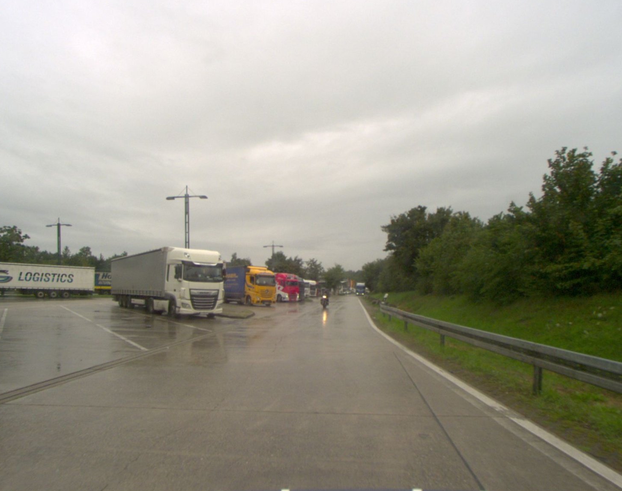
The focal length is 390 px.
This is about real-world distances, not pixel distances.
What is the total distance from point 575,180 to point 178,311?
1755 centimetres

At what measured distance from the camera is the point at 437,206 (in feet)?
133

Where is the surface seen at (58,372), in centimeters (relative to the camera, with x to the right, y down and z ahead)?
(-541, 270, 774)

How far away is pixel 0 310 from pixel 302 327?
21.2 metres

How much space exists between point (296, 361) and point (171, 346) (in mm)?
5164

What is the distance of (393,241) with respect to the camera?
39857mm

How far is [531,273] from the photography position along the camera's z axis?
40.2ft

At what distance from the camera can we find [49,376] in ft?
24.0

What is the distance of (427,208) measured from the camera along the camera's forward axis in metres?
39.3

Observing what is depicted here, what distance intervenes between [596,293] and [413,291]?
2925 cm

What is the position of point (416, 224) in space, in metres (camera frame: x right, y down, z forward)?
(9.58, -1.80, 37.16)

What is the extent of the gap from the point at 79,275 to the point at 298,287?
27541 mm

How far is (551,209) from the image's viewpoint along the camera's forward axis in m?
11.8

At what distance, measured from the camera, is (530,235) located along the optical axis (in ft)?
39.3

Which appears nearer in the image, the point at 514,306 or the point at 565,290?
the point at 565,290

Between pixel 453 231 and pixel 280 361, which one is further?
pixel 453 231

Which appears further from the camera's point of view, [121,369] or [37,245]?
[37,245]

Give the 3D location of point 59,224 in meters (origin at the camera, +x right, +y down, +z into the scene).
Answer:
(-32.95, -2.66, 49.60)

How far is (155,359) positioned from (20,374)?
2.80 meters

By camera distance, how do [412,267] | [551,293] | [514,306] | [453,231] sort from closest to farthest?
[551,293], [514,306], [453,231], [412,267]

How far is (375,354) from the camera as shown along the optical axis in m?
9.32

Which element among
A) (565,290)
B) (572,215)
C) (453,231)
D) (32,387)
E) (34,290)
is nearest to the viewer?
(32,387)

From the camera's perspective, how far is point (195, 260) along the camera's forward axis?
20.3m
